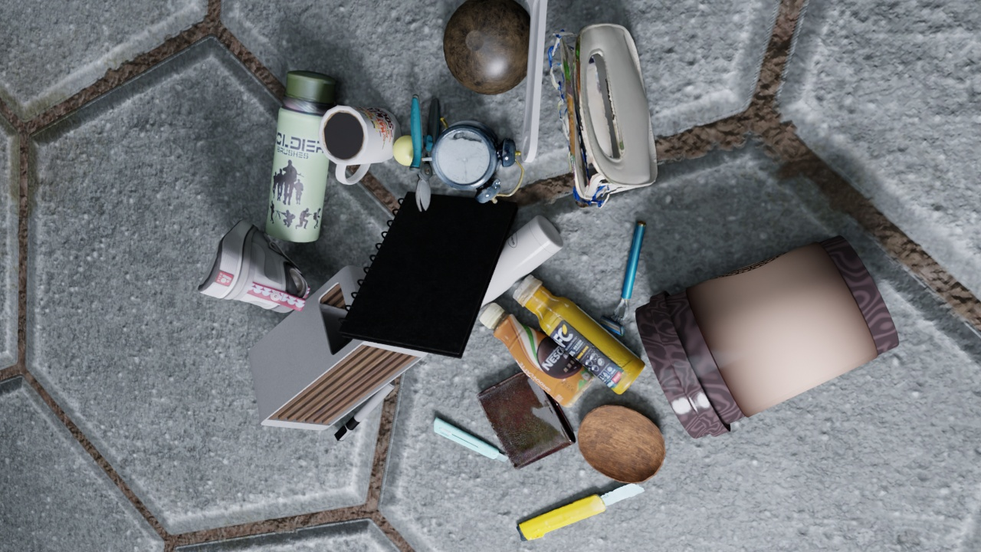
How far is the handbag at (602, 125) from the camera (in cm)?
77.0
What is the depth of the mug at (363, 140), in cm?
94.1
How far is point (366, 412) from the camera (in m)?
1.060
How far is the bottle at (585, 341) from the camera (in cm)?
89.9
